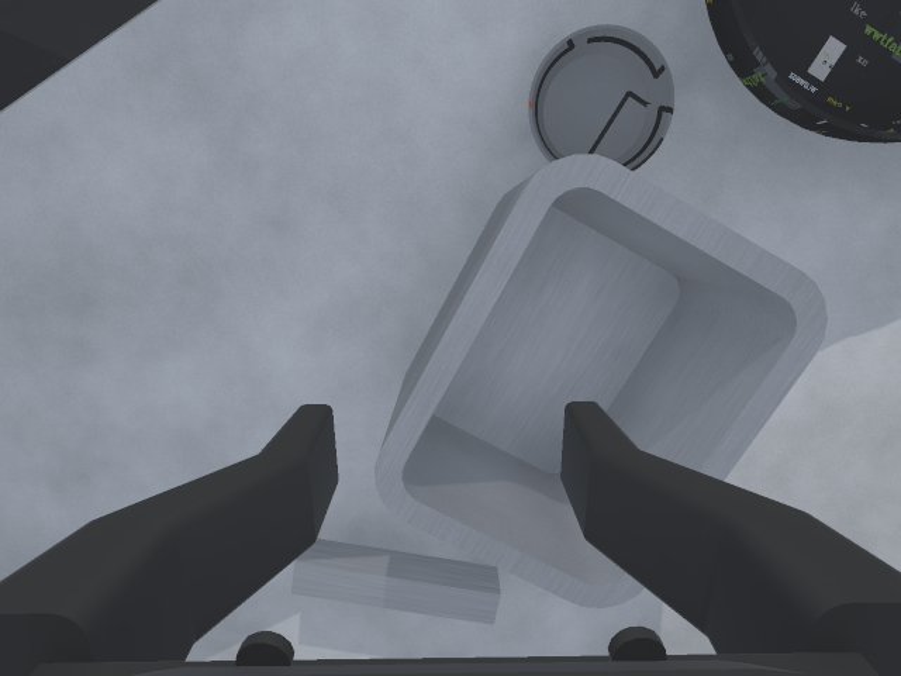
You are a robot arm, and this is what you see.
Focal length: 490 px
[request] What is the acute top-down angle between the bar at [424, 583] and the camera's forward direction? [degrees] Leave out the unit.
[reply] 82
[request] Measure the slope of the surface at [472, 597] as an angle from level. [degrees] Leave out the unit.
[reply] 2
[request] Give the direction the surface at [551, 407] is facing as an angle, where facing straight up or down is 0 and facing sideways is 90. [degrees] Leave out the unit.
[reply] 0
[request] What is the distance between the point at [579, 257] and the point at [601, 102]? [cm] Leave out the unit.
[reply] 5.9
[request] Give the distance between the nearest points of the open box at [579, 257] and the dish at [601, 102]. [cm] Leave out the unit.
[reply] 0.4
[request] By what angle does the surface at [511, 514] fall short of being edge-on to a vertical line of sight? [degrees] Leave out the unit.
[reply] 0
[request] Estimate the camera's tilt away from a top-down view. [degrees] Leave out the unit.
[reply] 13
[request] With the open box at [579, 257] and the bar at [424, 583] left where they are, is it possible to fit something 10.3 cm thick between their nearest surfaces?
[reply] no
